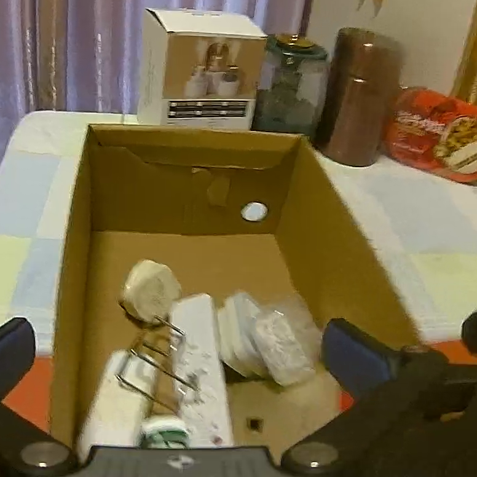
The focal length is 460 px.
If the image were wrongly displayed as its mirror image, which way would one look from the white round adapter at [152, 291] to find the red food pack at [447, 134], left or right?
left
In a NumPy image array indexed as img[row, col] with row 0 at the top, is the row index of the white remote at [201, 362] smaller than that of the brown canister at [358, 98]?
no
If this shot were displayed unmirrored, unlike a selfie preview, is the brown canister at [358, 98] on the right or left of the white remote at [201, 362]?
right
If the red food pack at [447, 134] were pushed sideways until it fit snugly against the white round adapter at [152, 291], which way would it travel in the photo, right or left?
left
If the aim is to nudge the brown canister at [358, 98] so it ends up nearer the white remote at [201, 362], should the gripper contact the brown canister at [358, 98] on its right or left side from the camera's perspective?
right
